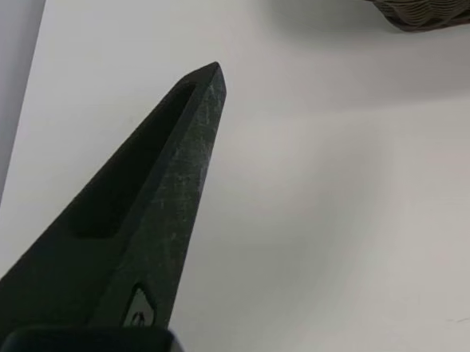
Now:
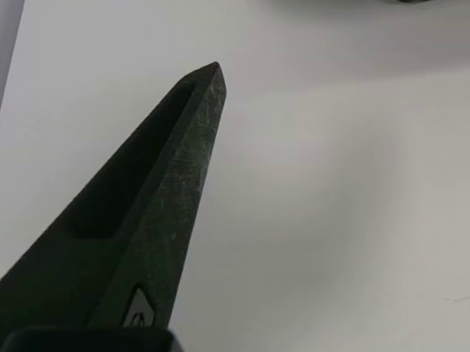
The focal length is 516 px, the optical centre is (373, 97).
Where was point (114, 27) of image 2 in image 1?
[126, 52]
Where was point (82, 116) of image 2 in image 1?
[95, 139]
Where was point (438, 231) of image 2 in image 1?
[440, 253]
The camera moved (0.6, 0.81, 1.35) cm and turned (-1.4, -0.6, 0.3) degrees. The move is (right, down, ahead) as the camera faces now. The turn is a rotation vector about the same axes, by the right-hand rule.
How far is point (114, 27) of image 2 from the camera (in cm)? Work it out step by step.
Match in image 1: (126, 52)
Lens distortion: small
With the camera's turn undone = (126, 52) rotated by (1.4, 0.6, -0.3) degrees = (132, 41)
Parallax in x = 132 - 114 = 18 px
Pixels from centre = 132 - 373 = -241 px
Depth = (focal length * move right - pixels from centre * move ahead) / parallax = (516 * 0.6 - (-241) * 1.35) / 18 = (309.6 - (-325.35)) / 18 = 634.95 / 18 = 35.3 cm
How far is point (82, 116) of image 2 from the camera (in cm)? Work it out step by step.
Match in image 1: (95, 139)
Lens distortion: small
With the camera's turn undone = (95, 139) rotated by (1.4, 0.6, -0.3) degrees = (103, 128)
Parallax in x = 103 - 82 = 21 px
Pixels from centre = 103 - 373 = -270 px
Depth = (focal length * move right - pixels from centre * move ahead) / parallax = (516 * 0.6 - (-270) * 1.35) / 21 = (309.6 - (-364.5)) / 21 = 674.1 / 21 = 32.1 cm
